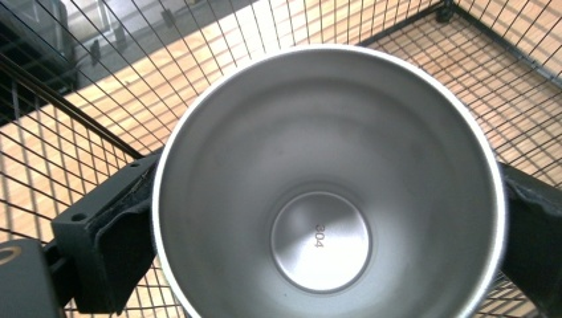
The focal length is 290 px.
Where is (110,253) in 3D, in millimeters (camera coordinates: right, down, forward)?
(-31, 17, 52)

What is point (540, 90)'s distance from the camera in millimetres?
221

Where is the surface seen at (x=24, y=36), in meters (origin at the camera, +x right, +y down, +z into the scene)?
(-0.902, -0.432, 1.005)

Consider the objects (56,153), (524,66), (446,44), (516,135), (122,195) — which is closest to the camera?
(122,195)

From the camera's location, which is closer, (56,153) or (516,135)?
(516,135)

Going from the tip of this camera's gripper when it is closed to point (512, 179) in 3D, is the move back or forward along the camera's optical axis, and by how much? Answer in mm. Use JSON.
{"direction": "back", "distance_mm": 54}

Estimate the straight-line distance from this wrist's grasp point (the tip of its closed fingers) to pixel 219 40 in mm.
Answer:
251

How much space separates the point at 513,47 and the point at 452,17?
59 millimetres

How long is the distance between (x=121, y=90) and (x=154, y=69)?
4.1 cm

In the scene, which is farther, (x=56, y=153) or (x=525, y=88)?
(x=56, y=153)

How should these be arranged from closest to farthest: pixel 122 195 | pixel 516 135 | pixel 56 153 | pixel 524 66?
pixel 122 195 → pixel 516 135 → pixel 524 66 → pixel 56 153

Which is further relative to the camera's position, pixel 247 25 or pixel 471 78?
pixel 247 25

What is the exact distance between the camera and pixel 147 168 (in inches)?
2.58

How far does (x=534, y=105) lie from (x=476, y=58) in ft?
0.19

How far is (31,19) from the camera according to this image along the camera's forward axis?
1.15m

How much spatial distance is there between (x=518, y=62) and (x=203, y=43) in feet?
0.96

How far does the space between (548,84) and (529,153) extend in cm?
6.4

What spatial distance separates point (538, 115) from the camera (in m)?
0.21

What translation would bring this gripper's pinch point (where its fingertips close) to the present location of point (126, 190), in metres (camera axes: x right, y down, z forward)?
(-0.041, 0.004, -0.053)

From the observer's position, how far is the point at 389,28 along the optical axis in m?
0.27

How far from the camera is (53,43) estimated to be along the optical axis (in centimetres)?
121.4

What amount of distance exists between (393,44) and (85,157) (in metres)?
0.31

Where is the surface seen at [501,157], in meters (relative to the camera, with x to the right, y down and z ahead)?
(0.158, -0.002, 0.205)

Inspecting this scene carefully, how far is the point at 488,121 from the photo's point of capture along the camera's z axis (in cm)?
21.9

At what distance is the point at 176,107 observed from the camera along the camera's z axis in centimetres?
28.2

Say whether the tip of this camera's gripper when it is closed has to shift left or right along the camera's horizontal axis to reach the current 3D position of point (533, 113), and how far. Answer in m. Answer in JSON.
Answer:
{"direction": "right", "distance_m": 0.181}

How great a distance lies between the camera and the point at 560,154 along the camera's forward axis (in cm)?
20.0
